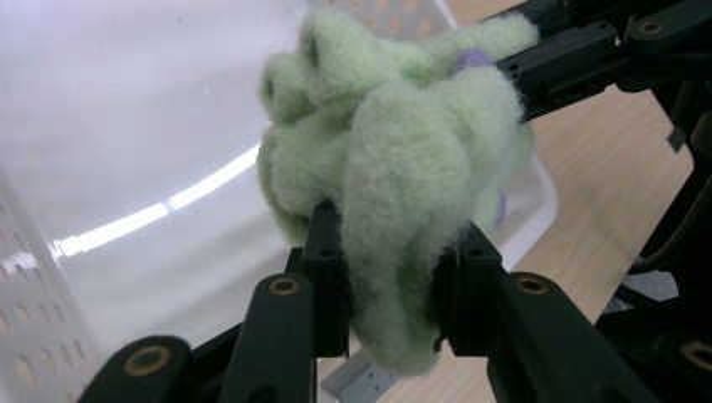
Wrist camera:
distance camera the point at (126, 324) Approx. 15.7 cm.
What's the length of the vector from the point at (363, 254) to the green cloth @ (395, 183)? Approx. 1.6 cm.
distance from camera to the green cloth @ (395, 183)? Approx. 6.6 cm.
Which one is closer to the lens, the point at (363, 254) or the point at (462, 361), in this image? The point at (363, 254).
which one is more distant the point at (101, 195) or the point at (541, 326) The point at (101, 195).
need distance the point at (279, 46) to the point at (101, 195) Approx. 13.6 cm.
